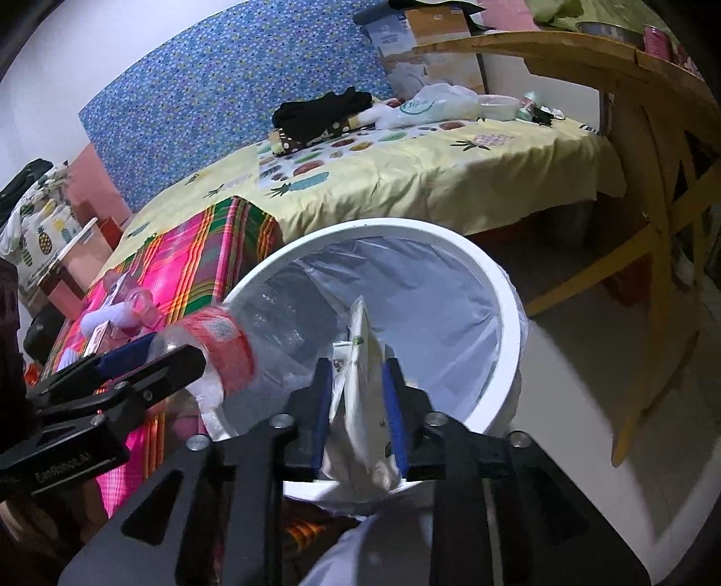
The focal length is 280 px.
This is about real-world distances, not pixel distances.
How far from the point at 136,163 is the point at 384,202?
1.482 metres

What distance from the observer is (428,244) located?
0.242 metres

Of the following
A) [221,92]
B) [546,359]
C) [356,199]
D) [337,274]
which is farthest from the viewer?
[221,92]

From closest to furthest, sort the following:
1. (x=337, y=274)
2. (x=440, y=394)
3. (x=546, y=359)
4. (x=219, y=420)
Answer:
(x=219, y=420)
(x=440, y=394)
(x=337, y=274)
(x=546, y=359)

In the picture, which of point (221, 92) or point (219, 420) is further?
point (221, 92)

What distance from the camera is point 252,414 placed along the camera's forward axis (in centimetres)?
18.8

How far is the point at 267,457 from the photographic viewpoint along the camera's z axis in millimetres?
61

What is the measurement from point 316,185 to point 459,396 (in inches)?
21.83

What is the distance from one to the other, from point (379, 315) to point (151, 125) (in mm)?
1577

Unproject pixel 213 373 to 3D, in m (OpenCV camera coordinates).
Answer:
(-0.078, 0.041, 0.139)

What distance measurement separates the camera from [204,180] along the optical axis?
3.486ft

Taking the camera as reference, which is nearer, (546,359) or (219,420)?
(219,420)

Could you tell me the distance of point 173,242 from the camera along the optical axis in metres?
0.423

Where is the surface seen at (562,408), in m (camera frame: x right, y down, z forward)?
(0.523, 0.271, 0.508)

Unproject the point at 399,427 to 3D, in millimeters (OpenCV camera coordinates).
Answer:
(14, 39, 78)

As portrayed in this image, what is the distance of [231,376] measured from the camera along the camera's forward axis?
0.148m

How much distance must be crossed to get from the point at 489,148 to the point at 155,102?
1542mm

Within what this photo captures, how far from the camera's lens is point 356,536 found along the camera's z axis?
0.147 meters

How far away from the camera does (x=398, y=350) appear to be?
313 millimetres

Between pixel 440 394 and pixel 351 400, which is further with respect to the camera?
pixel 440 394

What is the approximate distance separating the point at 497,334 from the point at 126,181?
1.824 metres

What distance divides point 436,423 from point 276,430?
4.7cm

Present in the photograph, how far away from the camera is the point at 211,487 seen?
5.4cm
